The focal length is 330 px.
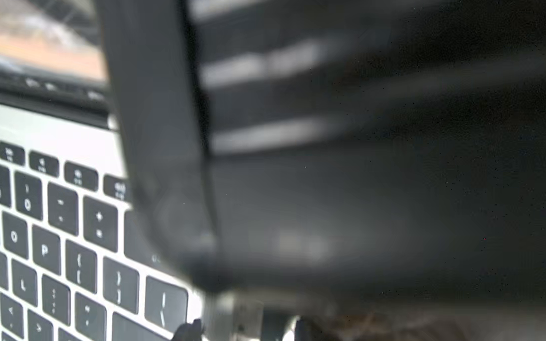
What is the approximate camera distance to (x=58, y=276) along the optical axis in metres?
0.127

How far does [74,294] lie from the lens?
0.125 meters

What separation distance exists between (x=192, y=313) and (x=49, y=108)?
0.087m

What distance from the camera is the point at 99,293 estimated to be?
0.120 meters

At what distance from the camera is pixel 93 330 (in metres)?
0.124

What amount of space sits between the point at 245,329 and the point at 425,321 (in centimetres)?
5.0

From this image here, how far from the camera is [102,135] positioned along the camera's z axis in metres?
0.107

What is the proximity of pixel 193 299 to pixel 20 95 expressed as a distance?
10.3 cm

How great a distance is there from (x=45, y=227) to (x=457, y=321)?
5.46 inches

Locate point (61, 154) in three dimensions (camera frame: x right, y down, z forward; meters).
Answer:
(-0.077, -0.006, 0.115)

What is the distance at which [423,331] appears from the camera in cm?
8.9

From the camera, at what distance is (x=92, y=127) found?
10.8 cm

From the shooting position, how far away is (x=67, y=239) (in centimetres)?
12.1

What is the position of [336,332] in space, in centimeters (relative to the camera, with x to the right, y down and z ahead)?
(1.7, 4.1, 9.7)

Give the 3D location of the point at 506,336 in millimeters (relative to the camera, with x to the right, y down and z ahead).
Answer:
(52, 34, 83)

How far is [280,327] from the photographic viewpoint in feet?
0.333
